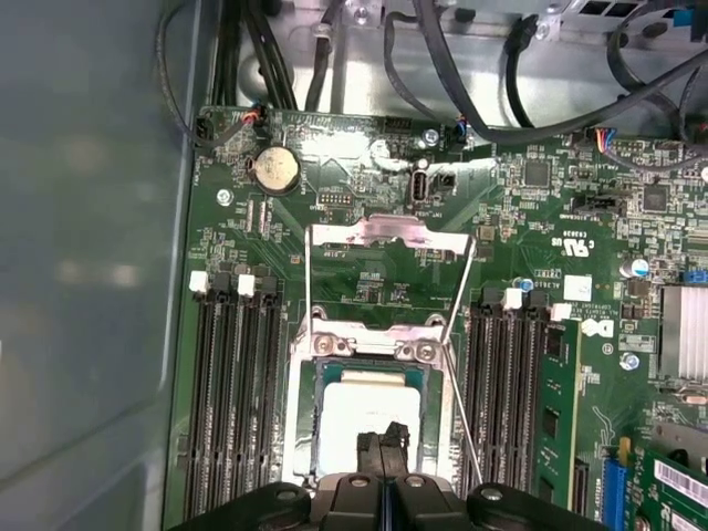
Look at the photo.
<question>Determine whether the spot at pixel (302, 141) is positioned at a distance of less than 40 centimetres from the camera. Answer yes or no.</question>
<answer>Yes</answer>
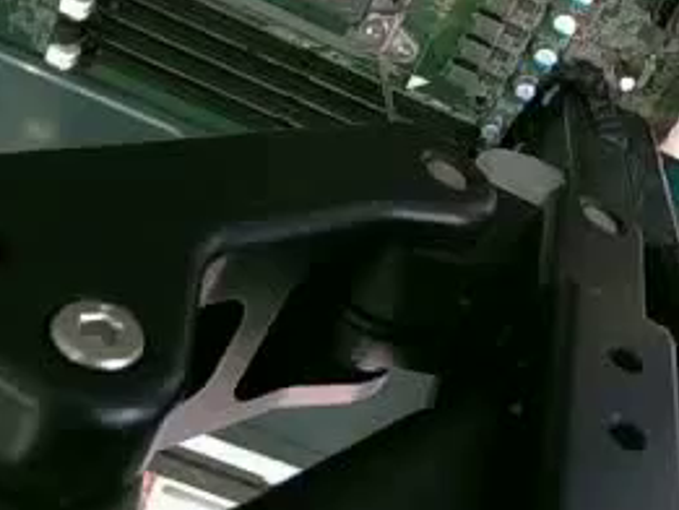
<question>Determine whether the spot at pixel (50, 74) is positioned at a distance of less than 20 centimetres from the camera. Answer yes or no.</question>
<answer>No</answer>
